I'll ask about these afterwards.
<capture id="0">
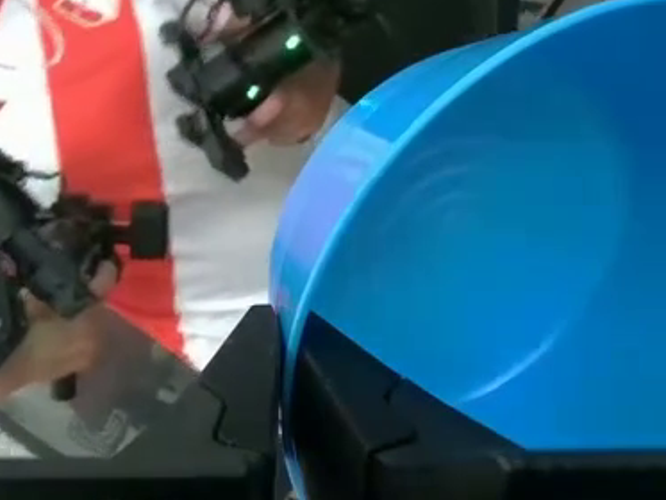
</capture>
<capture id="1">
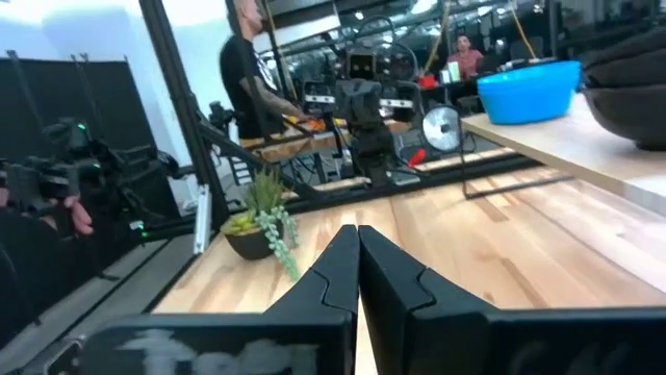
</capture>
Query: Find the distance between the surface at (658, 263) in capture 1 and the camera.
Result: 350 millimeters
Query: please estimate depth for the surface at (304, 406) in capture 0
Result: 87 millimeters
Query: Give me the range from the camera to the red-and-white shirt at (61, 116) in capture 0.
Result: 606 millimeters
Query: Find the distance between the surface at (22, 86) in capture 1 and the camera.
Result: 2446 millimeters
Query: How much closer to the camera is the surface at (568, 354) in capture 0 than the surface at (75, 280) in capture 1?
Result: 2490 millimeters
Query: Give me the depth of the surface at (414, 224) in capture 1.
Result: 570 millimeters
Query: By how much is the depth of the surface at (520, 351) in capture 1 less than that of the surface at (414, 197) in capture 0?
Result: 111 millimeters
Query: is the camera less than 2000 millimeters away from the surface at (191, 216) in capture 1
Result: yes
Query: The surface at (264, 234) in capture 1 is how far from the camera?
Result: 549 millimeters
